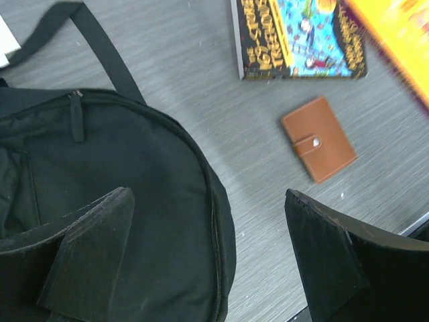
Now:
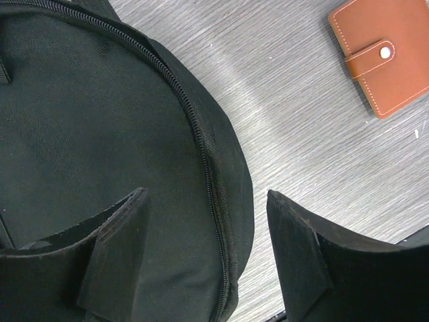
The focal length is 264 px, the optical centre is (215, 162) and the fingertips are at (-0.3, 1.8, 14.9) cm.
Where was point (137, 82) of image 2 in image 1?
[171, 147]
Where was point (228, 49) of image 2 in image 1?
[219, 133]
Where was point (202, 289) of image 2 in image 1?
[199, 304]
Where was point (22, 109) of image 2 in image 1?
[87, 158]
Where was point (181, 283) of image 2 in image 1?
[182, 300]
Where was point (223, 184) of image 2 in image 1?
[220, 215]
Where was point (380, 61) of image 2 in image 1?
[313, 147]
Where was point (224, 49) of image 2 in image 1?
[216, 133]
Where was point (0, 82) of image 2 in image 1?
[77, 140]
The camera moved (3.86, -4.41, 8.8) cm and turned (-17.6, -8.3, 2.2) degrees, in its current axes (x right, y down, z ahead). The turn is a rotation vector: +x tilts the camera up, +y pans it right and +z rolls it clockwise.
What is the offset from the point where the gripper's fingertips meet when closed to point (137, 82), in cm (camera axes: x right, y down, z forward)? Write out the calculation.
In image 1: (171, 147)
Lens distortion: small
With the camera's turn undone = (171, 147) rotated by (17.6, 8.3, -2.2) degrees = (206, 63)
Parallax in x = 206 - 137 = 69 px
Pixels from centre = 206 - 215 = -9 px
Depth = (focal length · move right - pixels from centre · move ahead) / parallax = (264 · 3.86 - (-9) · 8.8) / 69 = (1019.04 - (-79.2)) / 69 = 1098.24 / 69 = 15.9 cm
Right of the camera = (x - centre x) · depth / focal length = (137 - 215) · 15.9 / 264 = -4.7 cm
Down from the camera = (y - centre y) · depth / focal length = (82 - 162) · 15.9 / 264 = -4.8 cm
From the fingertips = (right, down, depth) - fingertips = (-4.7, -4.8, 15.9) - (-0.3, 1.8, 14.9) = (-4.4, -6.6, 1.0) cm
Between the fingers? no
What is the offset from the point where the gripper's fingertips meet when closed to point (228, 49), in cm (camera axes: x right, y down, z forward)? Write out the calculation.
In image 1: (219, 133)
Lens distortion: small
With the camera's turn undone = (219, 133) rotated by (17.6, 8.3, -2.2) degrees = (257, 43)
Parallax in x = 257 - 228 = 29 px
Pixels from centre = 257 - 215 = 42 px
Depth = (focal length · move right - pixels from centre · move ahead) / parallax = (264 · 3.86 - 42 · 8.8) / 29 = (1019.04 - 369.6) / 29 = 649.44 / 29 = 22.4 cm
Right of the camera = (x - centre x) · depth / focal length = (228 - 215) · 22.4 / 264 = 1.1 cm
Down from the camera = (y - centre y) · depth / focal length = (49 - 162) · 22.4 / 264 = -9.6 cm
From the fingertips = (right, down, depth) - fingertips = (1.1, -9.6, 22.4) - (-0.3, 1.8, 14.9) = (1.4, -11.4, 7.5) cm
Between the fingers? no
